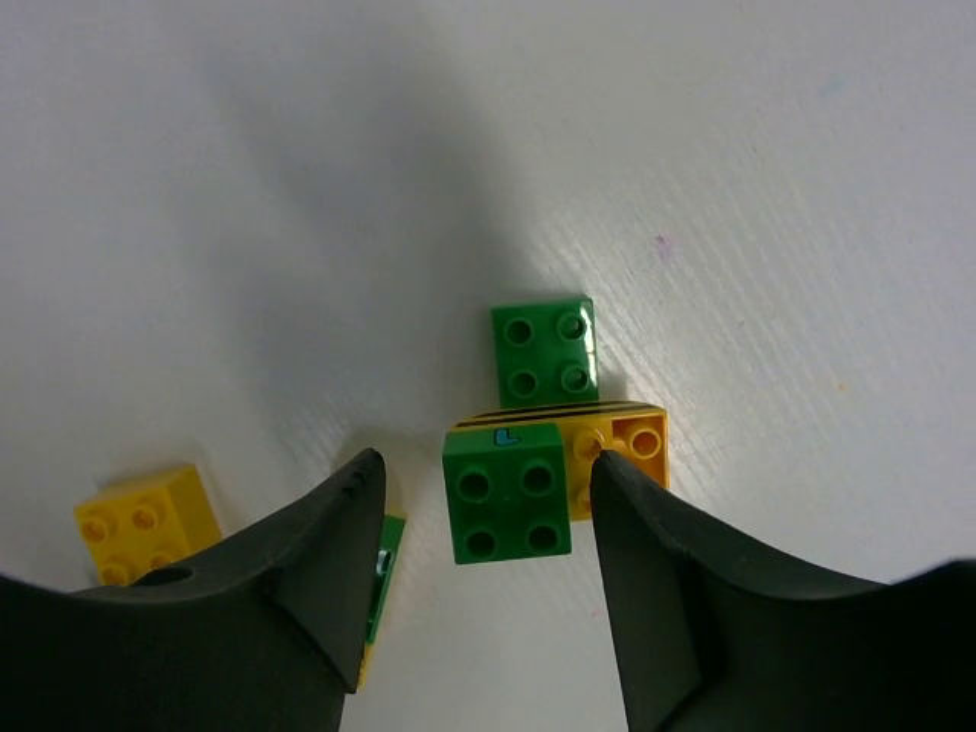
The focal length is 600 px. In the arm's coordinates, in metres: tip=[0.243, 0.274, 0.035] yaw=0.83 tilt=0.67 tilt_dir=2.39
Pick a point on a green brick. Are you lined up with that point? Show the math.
Green brick: pixel (504, 473)
Where the gripper would land if lowered vertically: (487, 461)
Error right in the image ≈ 0.004 m
Error up in the image ≈ -0.003 m
Image right, in the arm's axes = (cos(yaw), sin(yaw)) = (cos(0.83), sin(0.83)) = (0.675, 0.738)
Image up, in the arm's axes = (-sin(yaw), cos(yaw)) = (-0.738, 0.675)
Move = error right * image right + error up * image up = 0.004 * (0.675, 0.738) + (-0.003) * (-0.738, 0.675) = (0.005, 0.001) m
Target = tip + move = (0.243, 0.274) + (0.005, 0.001) = (0.248, 0.275) m
Distance to move = sqrt(0.005^2 + 0.001^2) = 0.005 m
Lined up (within 0.02 m)? 0.005 < 0.02, so yes
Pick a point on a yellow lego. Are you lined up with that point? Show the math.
Yellow lego: pixel (150, 522)
Where the gripper would land if lowered vertically: (487, 461)
Error right in the image ≈ -0.105 m
Error up in the image ≈ -0.029 m
Image right, in the arm's axes = (cos(yaw), sin(yaw)) = (cos(0.83), sin(0.83)) = (0.675, 0.738)
Image up, in the arm's axes = (-sin(yaw), cos(yaw)) = (-0.738, 0.675)
Move = error right * image right + error up * image up = -0.105 * (0.675, 0.738) + (-0.029) * (-0.738, 0.675) = (-0.049, -0.097) m
Target = tip + move = (0.243, 0.274) + (-0.049, -0.097) = (0.194, 0.177) m
Distance to move = sqrt((-0.049)^2 + (-0.097)^2) = 0.109 m
Lined up (within 0.02 m)? 0.109 >= 0.02, so no
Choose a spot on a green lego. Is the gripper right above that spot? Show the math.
Green lego: pixel (543, 339)
Where the gripper would land if lowered vertically: (487, 461)
Error right in the image ≈ 0.017 m
Error up in the image ≈ 0.026 m
Image right, in the arm's axes = (cos(yaw), sin(yaw)) = (cos(0.83), sin(0.83)) = (0.675, 0.738)
Image up, in the arm's axes = (-sin(yaw), cos(yaw)) = (-0.738, 0.675)
Move = error right * image right + error up * image up = 0.017 * (0.675, 0.738) + 0.026 * (-0.738, 0.675) = (-0.008, 0.030) m
Target = tip + move = (0.243, 0.274) + (-0.008, 0.030) = (0.235, 0.304) m
Distance to move = sqrt((-0.008)^2 + 0.030^2) = 0.031 m
Lined up (within 0.02 m)? 0.031 >= 0.02, so no
